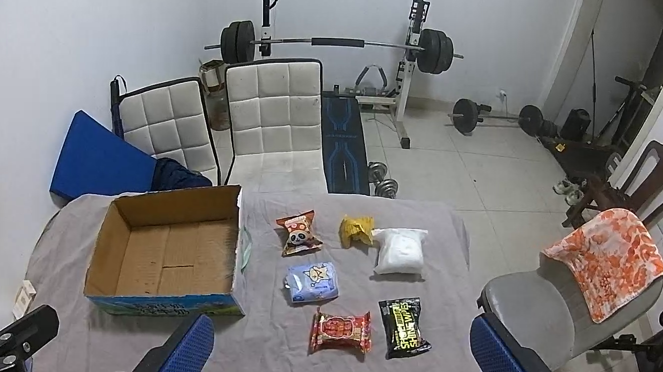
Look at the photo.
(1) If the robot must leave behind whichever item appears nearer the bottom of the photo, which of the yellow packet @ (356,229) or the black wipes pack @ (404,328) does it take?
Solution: The yellow packet.
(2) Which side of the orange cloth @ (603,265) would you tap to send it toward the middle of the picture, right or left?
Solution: Right.
